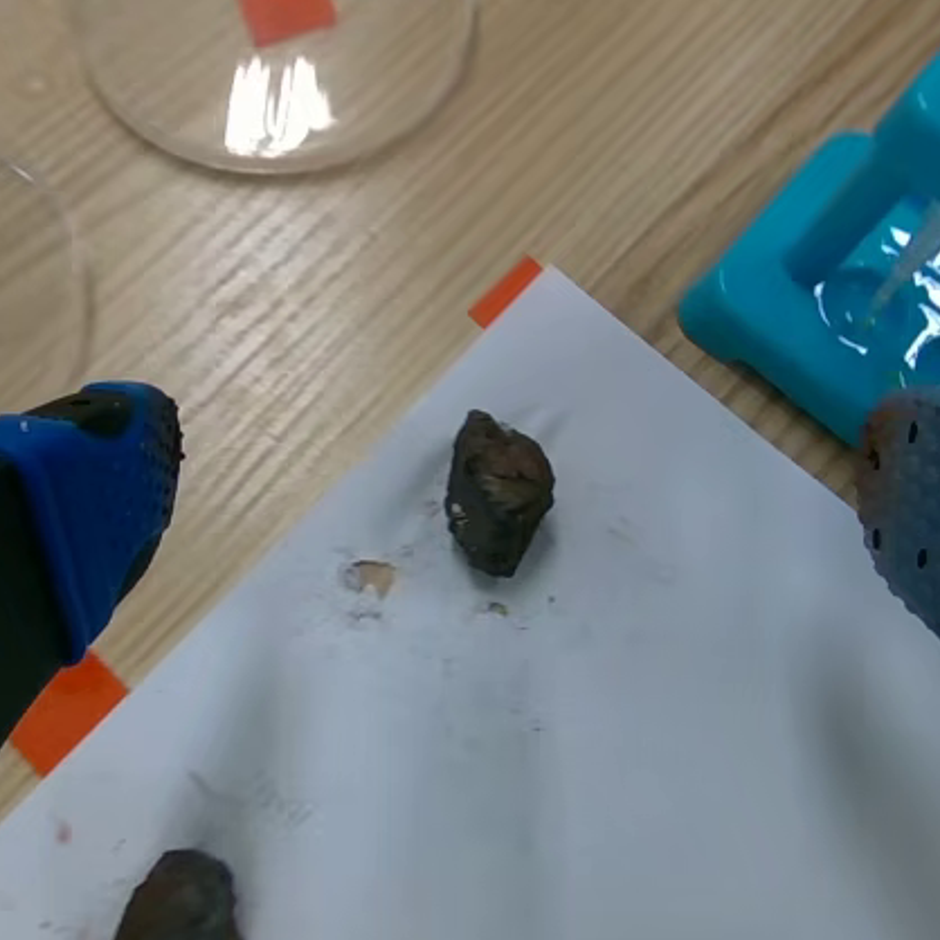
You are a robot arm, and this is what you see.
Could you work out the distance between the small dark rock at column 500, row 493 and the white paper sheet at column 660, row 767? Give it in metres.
0.057 metres

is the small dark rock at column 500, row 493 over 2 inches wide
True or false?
false

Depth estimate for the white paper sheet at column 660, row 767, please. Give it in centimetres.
15.4 centimetres

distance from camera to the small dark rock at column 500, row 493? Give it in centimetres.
14.9 centimetres

